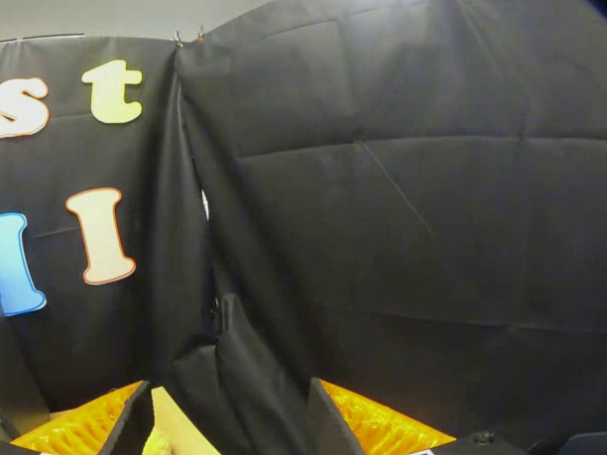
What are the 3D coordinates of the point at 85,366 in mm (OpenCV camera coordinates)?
(-601, 449, 665)

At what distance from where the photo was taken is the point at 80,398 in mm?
633

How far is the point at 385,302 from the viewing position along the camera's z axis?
602 millimetres

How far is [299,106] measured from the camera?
26.79 inches

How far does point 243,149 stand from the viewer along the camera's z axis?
2.529ft

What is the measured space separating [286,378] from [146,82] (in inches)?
44.40

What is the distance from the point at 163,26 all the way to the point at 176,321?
4.058ft

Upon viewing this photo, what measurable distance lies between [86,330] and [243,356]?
46.6cm

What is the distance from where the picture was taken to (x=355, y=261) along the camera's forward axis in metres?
0.634

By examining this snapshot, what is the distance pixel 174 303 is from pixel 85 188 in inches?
18.46

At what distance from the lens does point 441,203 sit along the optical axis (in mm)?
546

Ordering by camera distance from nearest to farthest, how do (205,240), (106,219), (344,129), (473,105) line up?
(473,105) < (344,129) < (106,219) < (205,240)

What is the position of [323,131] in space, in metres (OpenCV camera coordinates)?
(0.051, -0.233, 0.658)

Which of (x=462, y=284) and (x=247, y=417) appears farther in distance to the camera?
(x=247, y=417)

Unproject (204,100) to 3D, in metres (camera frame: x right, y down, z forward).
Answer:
(-0.268, -0.432, 0.841)

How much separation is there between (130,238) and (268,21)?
0.816m

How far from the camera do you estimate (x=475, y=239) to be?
0.514m

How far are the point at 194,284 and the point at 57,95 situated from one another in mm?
783

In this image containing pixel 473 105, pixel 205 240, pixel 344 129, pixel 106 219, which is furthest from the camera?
pixel 205 240

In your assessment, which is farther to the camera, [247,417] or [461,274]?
[247,417]

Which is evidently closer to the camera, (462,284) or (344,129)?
(462,284)

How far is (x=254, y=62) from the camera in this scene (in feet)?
2.412

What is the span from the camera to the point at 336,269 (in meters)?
0.657
